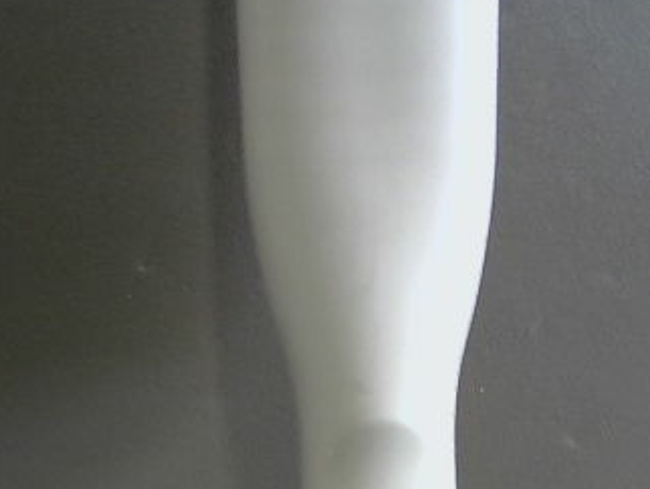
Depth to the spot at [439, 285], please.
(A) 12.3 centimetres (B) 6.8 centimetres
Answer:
(A)
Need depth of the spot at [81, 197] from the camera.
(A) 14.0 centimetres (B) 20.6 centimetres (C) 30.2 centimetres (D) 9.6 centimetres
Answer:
(B)
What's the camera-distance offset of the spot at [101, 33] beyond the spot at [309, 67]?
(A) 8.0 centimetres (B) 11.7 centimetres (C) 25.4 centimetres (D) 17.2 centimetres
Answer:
(A)
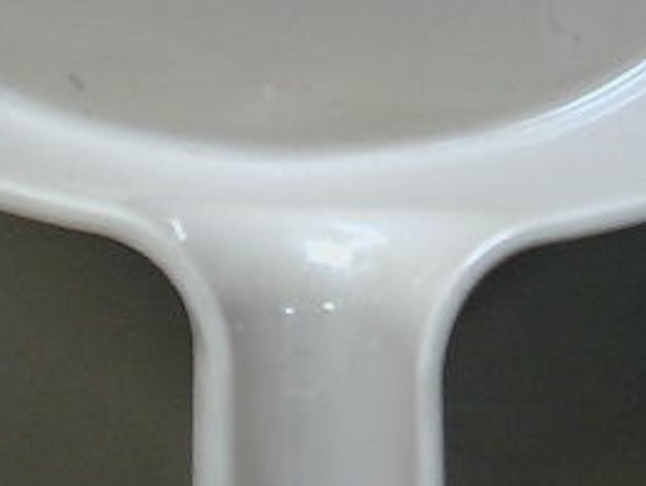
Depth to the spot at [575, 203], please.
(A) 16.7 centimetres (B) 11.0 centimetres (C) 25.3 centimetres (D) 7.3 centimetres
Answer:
(A)
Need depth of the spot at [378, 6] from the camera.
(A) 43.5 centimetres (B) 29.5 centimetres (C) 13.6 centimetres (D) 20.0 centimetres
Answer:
(D)
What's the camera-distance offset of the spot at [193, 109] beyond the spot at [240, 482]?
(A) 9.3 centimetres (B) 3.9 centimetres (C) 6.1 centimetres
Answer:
(C)
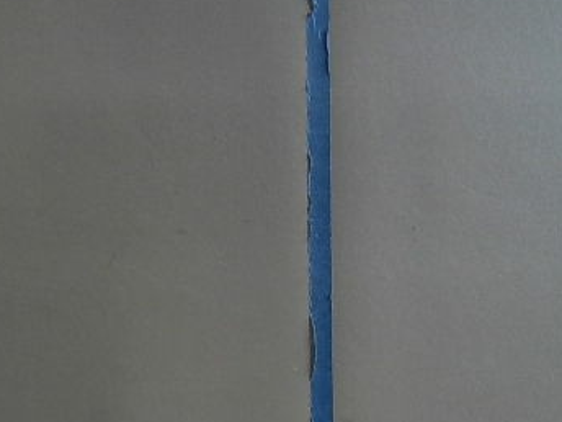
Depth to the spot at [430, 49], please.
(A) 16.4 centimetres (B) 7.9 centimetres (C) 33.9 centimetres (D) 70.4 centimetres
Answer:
(C)
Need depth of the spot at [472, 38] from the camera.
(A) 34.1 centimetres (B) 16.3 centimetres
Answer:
(A)
